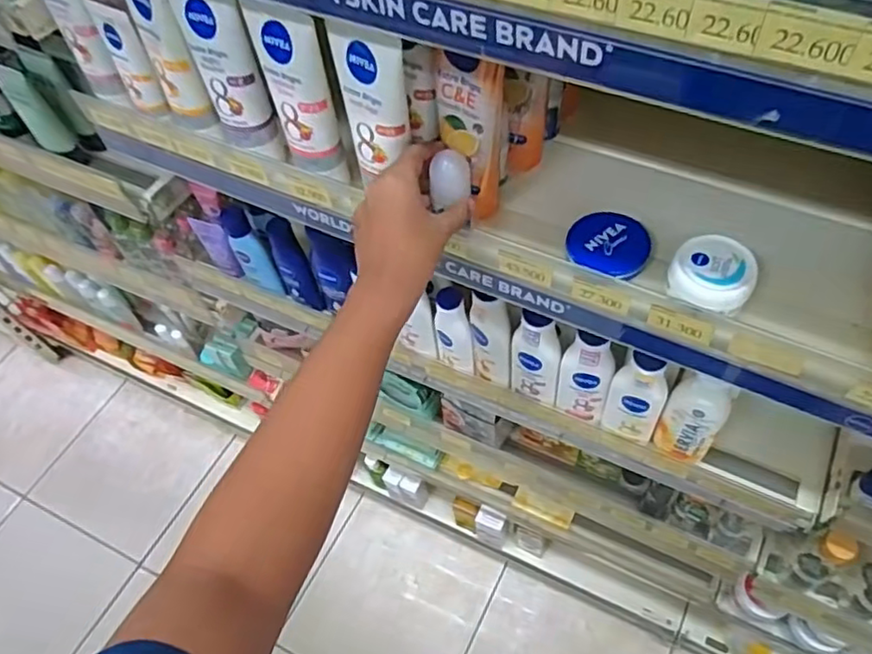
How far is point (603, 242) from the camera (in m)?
0.559
